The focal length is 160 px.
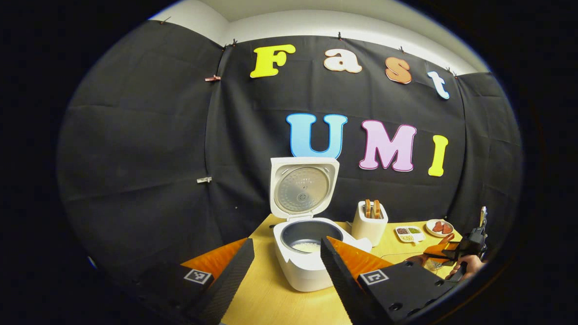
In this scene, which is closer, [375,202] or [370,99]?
[375,202]

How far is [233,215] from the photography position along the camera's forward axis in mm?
936

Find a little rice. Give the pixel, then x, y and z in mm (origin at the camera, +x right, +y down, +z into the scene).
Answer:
(306, 246), at (69, 361, 513)

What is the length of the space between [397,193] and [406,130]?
41.6 centimetres

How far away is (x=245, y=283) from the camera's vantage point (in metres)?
0.334

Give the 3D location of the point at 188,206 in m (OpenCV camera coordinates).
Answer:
(-0.573, 0.281, 0.723)

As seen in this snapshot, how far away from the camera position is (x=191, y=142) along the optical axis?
0.755 meters

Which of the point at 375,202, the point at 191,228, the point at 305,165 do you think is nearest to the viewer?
the point at 305,165

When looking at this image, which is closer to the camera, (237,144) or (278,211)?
(278,211)

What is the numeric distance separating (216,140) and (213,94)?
362 mm

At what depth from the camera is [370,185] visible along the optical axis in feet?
2.623

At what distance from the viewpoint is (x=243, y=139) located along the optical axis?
2.878 ft

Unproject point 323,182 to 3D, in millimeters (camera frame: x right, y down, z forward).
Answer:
(123, 82, 545)

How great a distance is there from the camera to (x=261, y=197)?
3.030 ft

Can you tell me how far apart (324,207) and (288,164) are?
0.918 feet

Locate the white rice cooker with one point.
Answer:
(306, 273)

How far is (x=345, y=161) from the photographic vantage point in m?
0.827

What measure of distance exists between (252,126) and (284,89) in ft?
1.024

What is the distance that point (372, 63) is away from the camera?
70.1 cm
